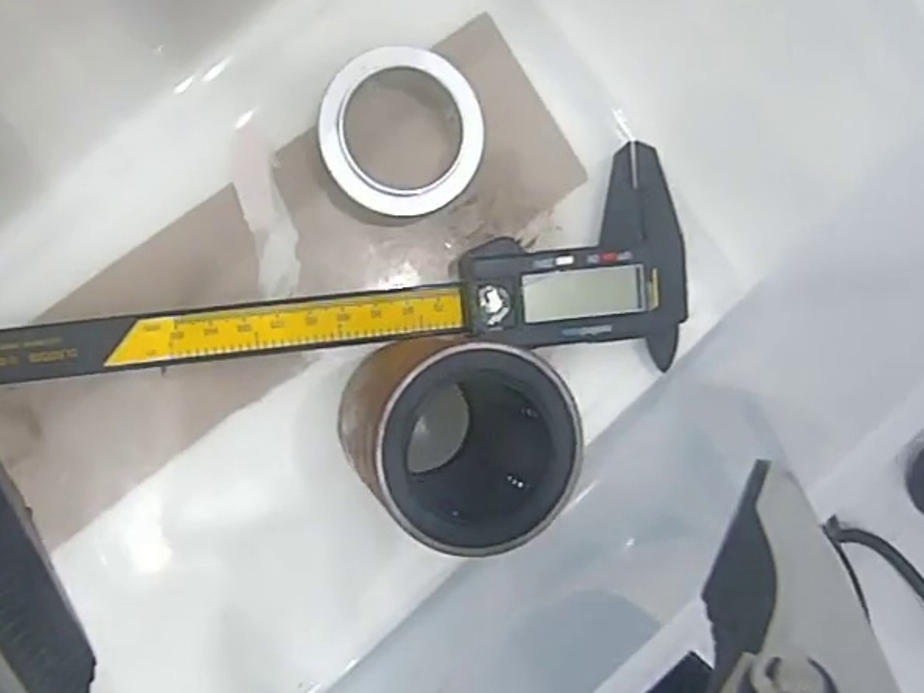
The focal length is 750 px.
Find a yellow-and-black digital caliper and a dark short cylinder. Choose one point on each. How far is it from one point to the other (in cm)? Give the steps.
Yellow-and-black digital caliper: pixel (326, 322), depth ≈ 22.8 cm
Dark short cylinder: pixel (470, 453), depth ≈ 22.4 cm
Offset in the image plane ≈ 5.9 cm
Depth offset = 22.8 − 22.4 = 0.4 cm
Total distance = √(offset in the image plane² + depth offset²) = √(5.9² + 0.4²) = 5.9 cm
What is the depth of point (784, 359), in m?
0.215
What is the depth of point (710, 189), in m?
0.249
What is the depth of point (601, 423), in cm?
25.2
